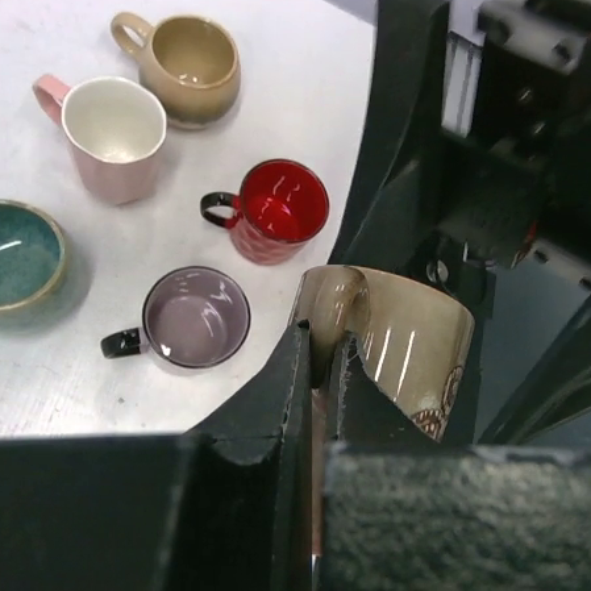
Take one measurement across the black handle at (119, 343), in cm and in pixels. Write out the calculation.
Real size ≈ 2.9 cm
Edges: (102, 347), (139, 340)
Size in the image = sqrt((139 - 102)^2 + (347 - 340)^2) = 38 px
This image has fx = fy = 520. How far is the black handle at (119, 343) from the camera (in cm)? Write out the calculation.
Depth = focal length * real size / size in the image = 520 * 2.9 / 38 = 39.7 cm
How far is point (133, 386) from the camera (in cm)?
48.1
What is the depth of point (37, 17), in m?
0.544
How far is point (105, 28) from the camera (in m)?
0.570
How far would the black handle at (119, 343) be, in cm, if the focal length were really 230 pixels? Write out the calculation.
Depth = focal length * real size / size in the image = 230 * 2.9 / 38 = 17.6 cm
